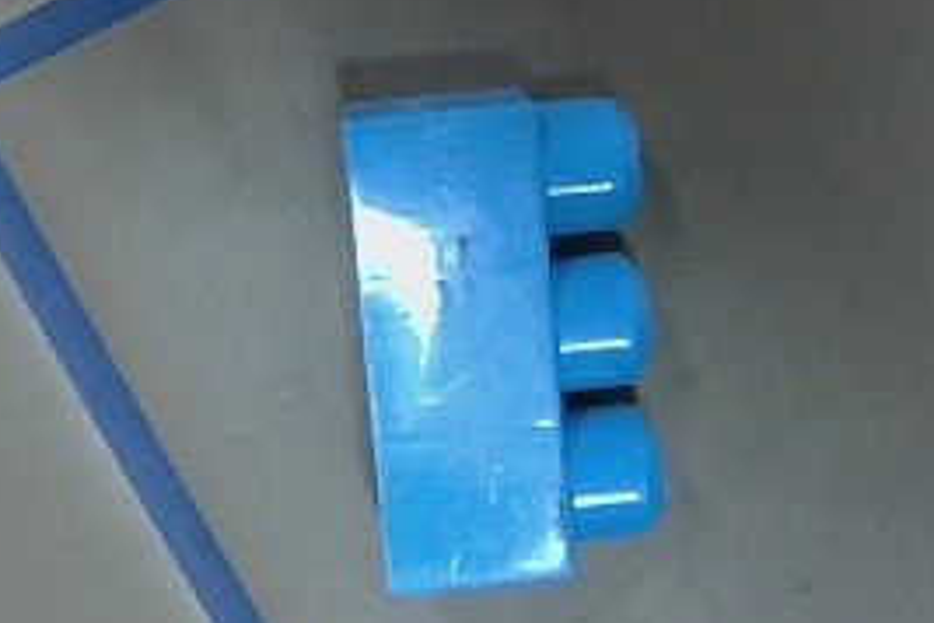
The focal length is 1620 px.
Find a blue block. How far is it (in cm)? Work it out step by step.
Position in the image: (484, 323)
Edge pixels: (486, 92), (531, 580)
Size in the image = √((531 − 486)² + (580 − 92)²) = 490 px
Real size ≈ 9.7 cm
Depth = focal length × real size ÷ size in the image = 1620 × 9.7 ÷ 490 = 32.1 cm
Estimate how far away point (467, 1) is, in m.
0.333
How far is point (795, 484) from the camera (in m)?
0.350
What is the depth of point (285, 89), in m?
0.334
